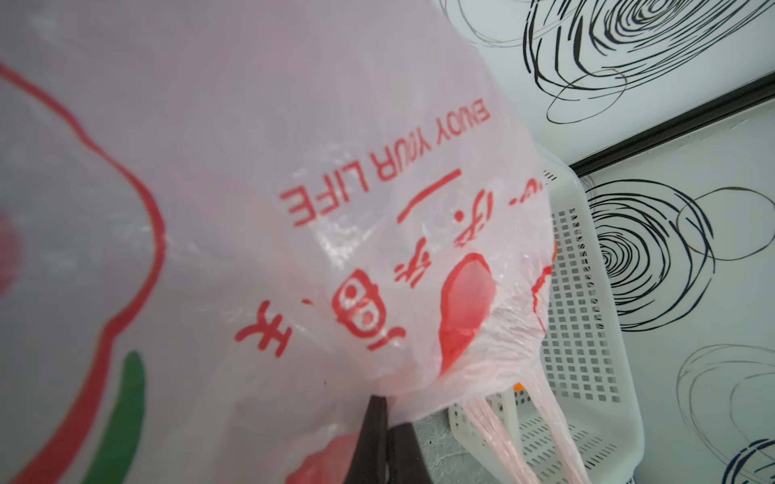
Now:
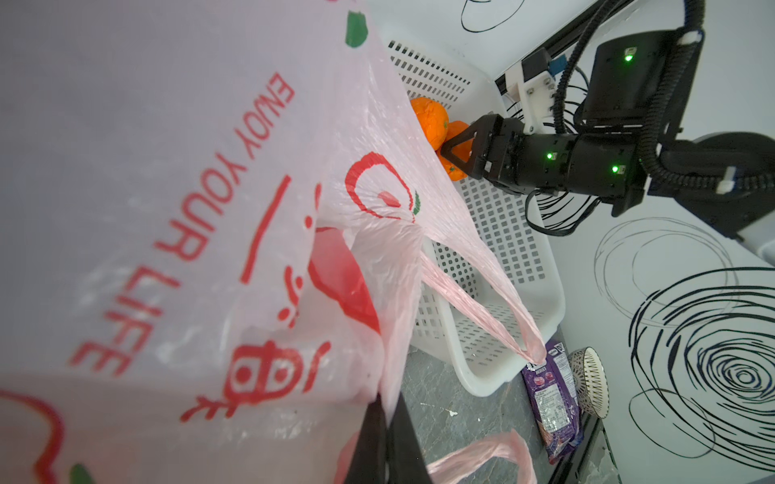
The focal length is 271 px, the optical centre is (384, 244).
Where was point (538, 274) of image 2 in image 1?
[611, 396]
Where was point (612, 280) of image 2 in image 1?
[700, 409]
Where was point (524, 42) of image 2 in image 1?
[609, 135]
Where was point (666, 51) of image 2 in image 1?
moved
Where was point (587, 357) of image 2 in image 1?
out of view
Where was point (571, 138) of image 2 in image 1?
moved
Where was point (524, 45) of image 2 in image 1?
[608, 137]
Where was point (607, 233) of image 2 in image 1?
[697, 351]
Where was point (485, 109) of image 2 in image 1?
[566, 205]
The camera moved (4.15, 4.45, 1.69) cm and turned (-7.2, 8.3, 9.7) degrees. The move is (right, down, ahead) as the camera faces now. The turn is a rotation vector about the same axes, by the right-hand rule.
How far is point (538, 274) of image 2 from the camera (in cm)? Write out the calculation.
Match in image 1: (611, 396)
Lens distortion: small, but non-square pixels can throw off triangulation
Depth: about 38.3 cm
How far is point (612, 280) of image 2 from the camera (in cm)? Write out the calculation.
Match in image 1: (700, 409)
Lens distortion: small, but non-square pixels can throw off triangulation
Depth: about 57.5 cm
